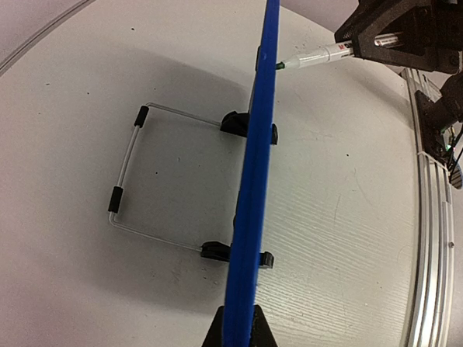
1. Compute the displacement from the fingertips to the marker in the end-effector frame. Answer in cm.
5.6 cm right, then 9.7 cm up, then 8.9 cm forward
